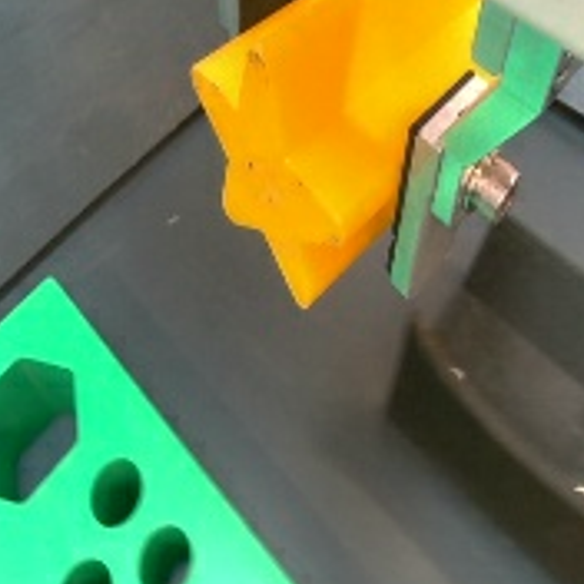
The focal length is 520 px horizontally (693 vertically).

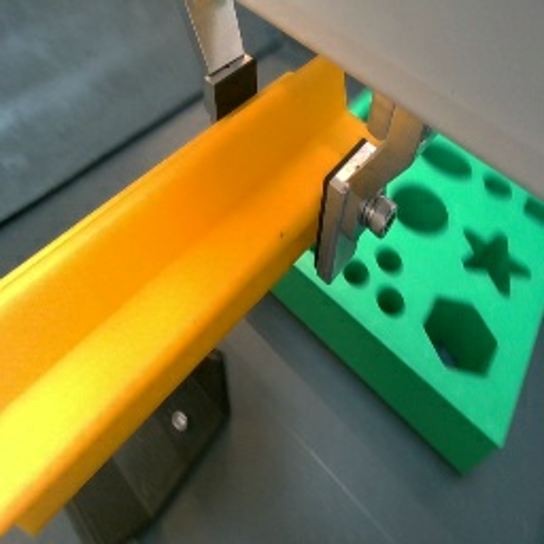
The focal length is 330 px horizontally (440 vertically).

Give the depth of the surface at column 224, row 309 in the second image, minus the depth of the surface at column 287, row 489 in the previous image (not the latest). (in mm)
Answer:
-147mm.
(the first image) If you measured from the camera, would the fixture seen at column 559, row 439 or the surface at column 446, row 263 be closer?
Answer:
The fixture seen at column 559, row 439.
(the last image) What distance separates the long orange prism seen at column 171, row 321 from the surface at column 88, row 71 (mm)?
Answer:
392mm.
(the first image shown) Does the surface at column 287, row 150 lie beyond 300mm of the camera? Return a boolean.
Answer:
False
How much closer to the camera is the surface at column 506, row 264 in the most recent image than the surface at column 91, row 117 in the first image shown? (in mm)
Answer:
51mm.
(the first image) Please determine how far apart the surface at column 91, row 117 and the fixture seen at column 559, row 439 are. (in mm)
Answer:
313mm.
